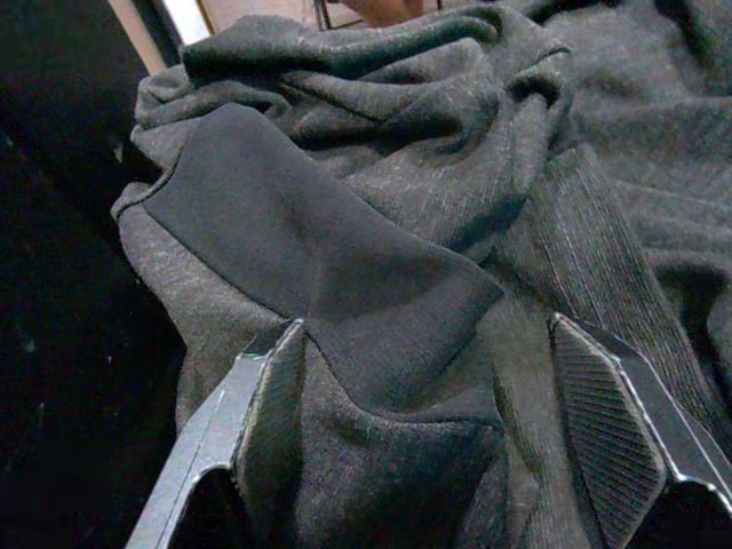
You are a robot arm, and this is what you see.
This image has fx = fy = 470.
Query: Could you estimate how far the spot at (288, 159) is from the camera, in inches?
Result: I'd say 5.3 in.
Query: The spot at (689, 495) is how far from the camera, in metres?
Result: Depth: 0.067 m.
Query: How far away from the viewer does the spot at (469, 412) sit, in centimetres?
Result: Depth: 9.3 cm.
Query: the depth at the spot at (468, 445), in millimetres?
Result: It's roughly 91 mm from the lens.
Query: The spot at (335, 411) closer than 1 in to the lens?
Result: Nope.
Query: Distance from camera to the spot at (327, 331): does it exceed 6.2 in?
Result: Nope.
